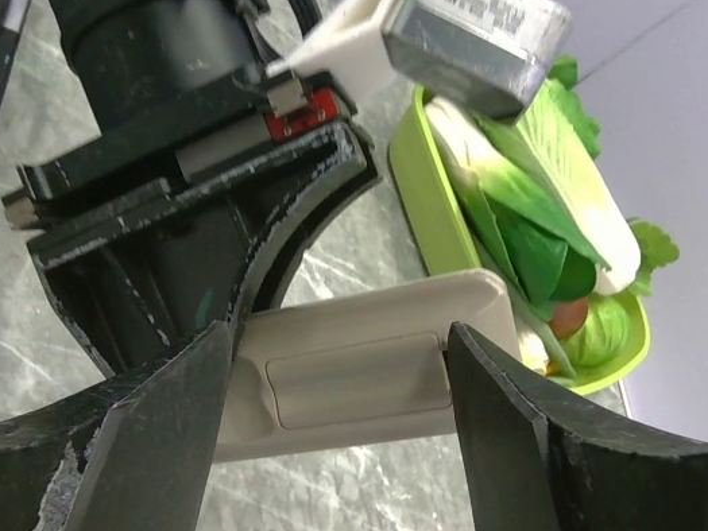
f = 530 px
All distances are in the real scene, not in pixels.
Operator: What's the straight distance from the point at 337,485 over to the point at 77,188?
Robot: around 12.7in
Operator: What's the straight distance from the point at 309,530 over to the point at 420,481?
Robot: around 4.4in
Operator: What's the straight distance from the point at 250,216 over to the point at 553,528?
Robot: around 4.3in
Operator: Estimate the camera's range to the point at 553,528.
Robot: around 2.7in
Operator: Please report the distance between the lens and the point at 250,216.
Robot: around 5.8in
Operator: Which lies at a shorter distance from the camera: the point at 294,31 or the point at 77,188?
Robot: the point at 77,188
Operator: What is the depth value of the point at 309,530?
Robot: around 14.7in
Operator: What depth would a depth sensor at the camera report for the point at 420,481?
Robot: around 17.5in
